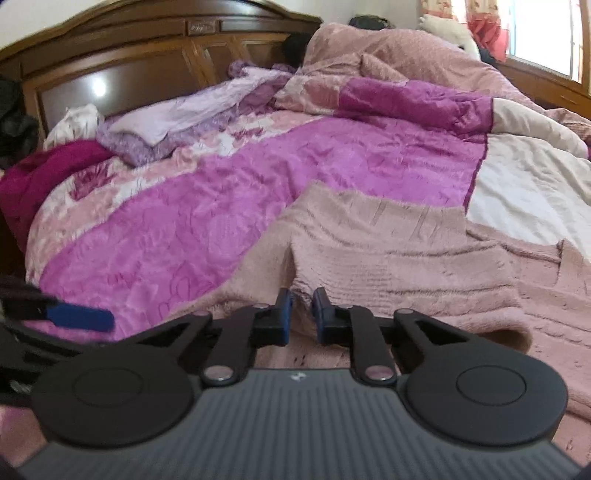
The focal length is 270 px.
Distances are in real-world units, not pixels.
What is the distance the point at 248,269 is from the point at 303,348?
70 millimetres

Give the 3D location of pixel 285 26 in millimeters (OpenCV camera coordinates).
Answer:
(-92, -1300, 1423)

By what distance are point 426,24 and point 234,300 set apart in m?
2.595

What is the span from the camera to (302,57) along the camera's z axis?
1310mm

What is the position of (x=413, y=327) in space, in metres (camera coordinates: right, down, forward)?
(0.035, 0.031, 0.075)

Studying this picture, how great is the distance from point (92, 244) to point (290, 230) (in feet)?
0.845

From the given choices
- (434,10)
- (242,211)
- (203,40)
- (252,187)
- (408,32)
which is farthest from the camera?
(434,10)

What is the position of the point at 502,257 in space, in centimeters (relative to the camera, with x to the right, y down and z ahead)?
(16.6, 2.4, 17.9)

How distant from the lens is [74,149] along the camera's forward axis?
18.28 inches

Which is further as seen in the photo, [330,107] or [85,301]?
[330,107]

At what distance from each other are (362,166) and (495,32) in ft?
7.455

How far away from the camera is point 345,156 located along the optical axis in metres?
0.416

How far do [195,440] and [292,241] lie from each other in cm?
18.6

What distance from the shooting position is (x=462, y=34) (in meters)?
1.462

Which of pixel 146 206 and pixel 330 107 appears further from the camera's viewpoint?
pixel 330 107

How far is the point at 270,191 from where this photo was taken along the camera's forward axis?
349 millimetres

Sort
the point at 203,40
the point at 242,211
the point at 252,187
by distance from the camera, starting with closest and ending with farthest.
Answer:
1. the point at 242,211
2. the point at 252,187
3. the point at 203,40

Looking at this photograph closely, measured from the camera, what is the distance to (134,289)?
0.215 m

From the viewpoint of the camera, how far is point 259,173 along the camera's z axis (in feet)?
1.317

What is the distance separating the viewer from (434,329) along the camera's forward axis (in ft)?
0.245

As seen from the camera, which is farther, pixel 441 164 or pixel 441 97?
pixel 441 97

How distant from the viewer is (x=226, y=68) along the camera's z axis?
110.4cm

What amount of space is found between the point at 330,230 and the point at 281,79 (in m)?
0.702
